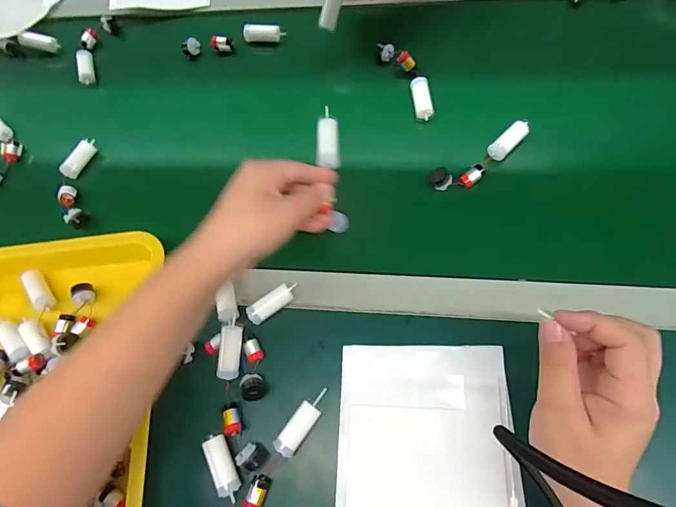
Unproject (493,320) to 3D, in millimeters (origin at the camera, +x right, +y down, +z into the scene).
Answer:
(149, 65, 391)

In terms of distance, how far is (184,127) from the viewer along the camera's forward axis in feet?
1.951

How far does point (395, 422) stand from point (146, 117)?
521mm

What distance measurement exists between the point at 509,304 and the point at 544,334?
0.117m

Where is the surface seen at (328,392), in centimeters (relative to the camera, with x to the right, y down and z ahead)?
(-1.0, 13.4, 39.2)

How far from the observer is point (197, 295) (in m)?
0.320

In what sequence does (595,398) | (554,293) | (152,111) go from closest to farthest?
1. (595,398)
2. (554,293)
3. (152,111)

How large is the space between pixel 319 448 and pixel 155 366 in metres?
0.166

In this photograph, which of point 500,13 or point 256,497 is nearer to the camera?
point 256,497

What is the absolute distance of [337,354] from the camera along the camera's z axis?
0.408m

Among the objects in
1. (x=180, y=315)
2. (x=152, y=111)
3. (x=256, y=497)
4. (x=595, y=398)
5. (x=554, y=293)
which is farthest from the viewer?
(x=152, y=111)

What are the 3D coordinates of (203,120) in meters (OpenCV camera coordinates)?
(-0.198, -0.196, 0.599)

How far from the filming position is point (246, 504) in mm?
351

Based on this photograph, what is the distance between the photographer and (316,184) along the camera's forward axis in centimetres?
39.3

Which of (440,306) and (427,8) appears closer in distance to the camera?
(440,306)

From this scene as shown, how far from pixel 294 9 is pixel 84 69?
319 mm

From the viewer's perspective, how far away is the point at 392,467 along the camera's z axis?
0.369 metres

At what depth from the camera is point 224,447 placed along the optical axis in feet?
1.221

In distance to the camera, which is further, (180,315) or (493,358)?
(493,358)

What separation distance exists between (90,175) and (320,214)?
34.7 centimetres

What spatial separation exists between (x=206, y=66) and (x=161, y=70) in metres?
0.066

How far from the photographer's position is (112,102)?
586 millimetres

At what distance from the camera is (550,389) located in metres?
0.277
